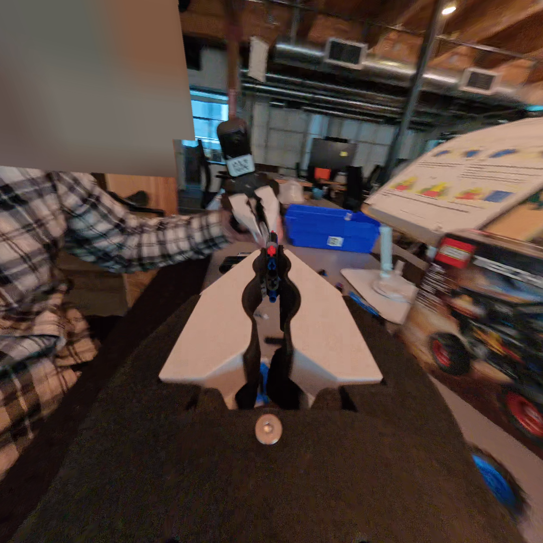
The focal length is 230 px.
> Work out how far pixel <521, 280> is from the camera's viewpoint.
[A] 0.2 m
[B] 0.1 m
A
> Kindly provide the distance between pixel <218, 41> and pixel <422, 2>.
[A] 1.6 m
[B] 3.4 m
B
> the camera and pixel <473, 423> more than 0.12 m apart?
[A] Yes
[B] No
A
